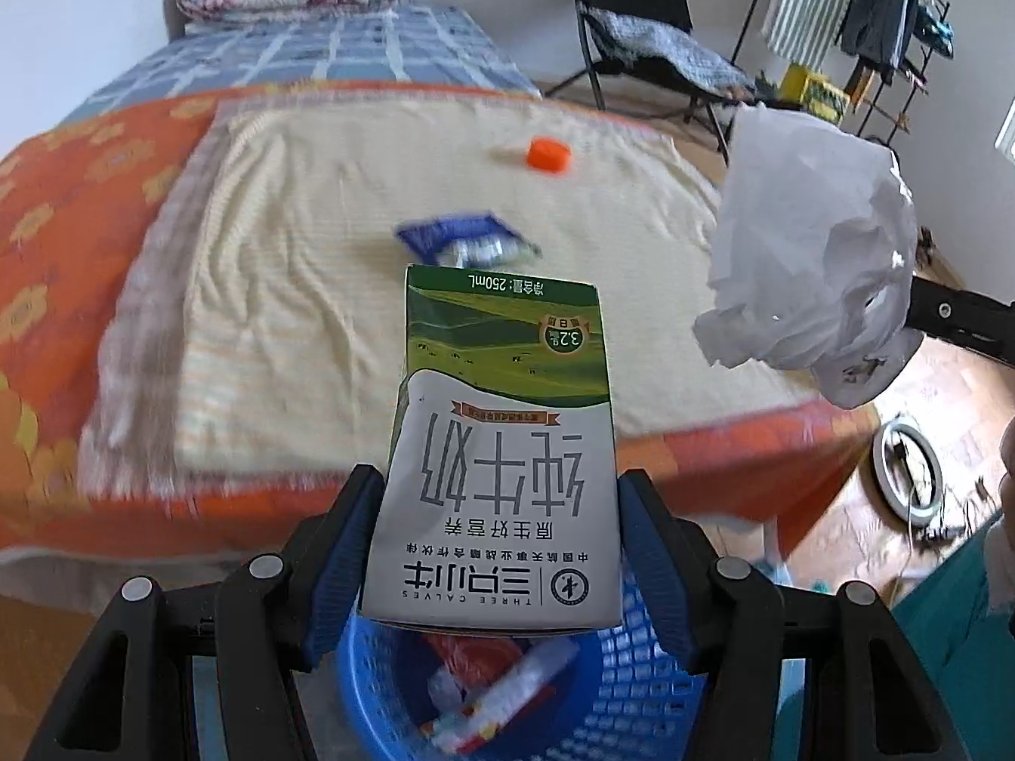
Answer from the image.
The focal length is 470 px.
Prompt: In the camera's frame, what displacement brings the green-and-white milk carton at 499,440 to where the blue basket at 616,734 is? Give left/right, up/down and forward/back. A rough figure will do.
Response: right: 94 mm / down: 279 mm / forward: 156 mm

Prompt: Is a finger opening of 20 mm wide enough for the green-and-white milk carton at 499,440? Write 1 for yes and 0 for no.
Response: 0

